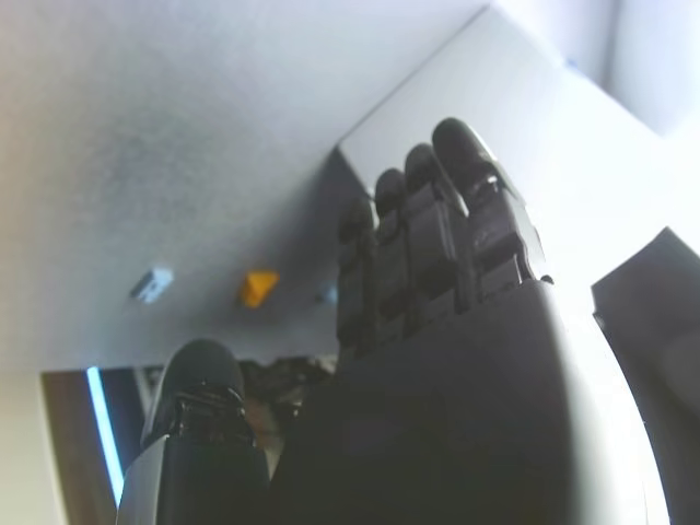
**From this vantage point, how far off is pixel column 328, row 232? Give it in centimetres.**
Approximately 37.4 centimetres

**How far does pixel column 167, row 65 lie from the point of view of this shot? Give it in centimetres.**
Approximately 17.7 centimetres

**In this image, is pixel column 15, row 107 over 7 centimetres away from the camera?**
Yes

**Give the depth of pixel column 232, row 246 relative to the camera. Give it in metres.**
Approximately 0.320 metres

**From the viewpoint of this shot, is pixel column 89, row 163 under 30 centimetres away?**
Yes

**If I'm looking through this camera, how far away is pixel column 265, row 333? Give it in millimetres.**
Approximately 512 millimetres

